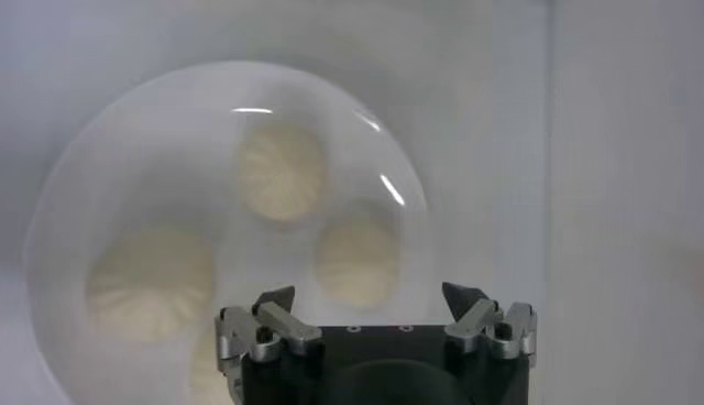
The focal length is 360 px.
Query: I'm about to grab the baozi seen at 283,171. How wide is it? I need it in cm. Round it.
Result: 7
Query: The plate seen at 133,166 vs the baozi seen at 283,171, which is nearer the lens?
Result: plate
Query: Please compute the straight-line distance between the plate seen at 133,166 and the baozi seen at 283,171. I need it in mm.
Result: 113
